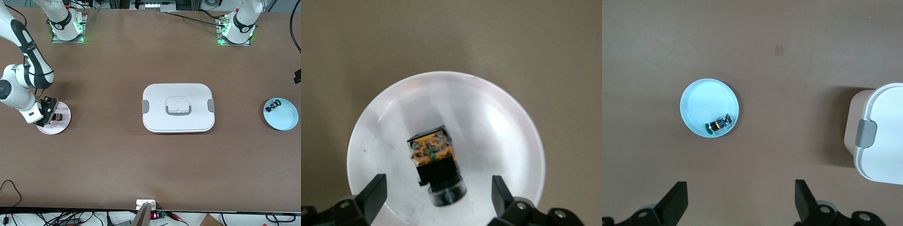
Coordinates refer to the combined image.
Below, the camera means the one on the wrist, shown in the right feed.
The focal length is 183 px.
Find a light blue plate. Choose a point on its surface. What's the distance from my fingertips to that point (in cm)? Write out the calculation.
Where the fingertips would meet: at (742, 184), depth: about 16.4 cm
Light blue plate: at (700, 101), depth: about 57.6 cm
Ahead = object depth - fingertip depth = 57.6 - 16.4 = 41.2 cm
Right of the fingertips: about -15.9 cm
Down from the fingertips: about -10.5 cm
Distance = sqrt(ahead^2 + right^2 + down^2) = sqrt(41.2^2 + (-15.9)^2 + (-10.5)^2) = 45.4 cm
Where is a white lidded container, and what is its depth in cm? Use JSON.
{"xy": [885, 136], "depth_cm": 41.6}
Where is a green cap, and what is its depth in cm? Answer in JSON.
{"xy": [719, 125], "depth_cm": 55.0}
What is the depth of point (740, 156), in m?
0.61
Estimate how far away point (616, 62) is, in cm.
57.2
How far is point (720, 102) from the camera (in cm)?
57.4
